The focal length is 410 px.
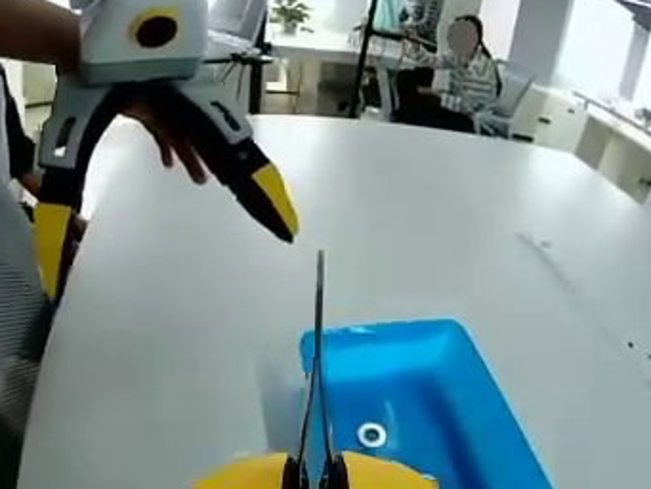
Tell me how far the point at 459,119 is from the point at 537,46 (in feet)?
8.35

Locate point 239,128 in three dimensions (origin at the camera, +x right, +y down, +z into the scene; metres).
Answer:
(-0.054, -0.074, 0.244)

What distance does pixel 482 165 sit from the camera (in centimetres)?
77.1

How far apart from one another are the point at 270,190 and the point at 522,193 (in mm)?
592

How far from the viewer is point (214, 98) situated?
24.1 centimetres

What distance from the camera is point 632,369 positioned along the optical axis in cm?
33.2

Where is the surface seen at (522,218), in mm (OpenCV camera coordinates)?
(309, -45, 584)

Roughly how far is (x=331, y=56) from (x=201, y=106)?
2176 millimetres

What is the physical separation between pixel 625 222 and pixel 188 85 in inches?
33.86

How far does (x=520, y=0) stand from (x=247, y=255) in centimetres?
435.0

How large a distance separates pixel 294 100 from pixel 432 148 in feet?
8.62

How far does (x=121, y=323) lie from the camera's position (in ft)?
0.99

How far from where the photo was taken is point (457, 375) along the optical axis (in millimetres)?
273

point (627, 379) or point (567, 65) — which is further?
point (567, 65)

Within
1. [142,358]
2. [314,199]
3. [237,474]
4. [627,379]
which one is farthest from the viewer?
[314,199]

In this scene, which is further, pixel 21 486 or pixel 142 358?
pixel 142 358

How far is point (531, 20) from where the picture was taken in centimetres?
339.9

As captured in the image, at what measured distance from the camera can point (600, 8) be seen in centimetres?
356.5

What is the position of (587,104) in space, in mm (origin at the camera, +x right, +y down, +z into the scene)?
(2238, -1249, 2800)

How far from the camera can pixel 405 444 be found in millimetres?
248

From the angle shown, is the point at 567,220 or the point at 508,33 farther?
the point at 508,33

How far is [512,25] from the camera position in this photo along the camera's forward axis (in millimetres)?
3414

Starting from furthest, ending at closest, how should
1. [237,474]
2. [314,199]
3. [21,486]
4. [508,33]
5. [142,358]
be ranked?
[508,33] > [314,199] > [142,358] > [21,486] > [237,474]
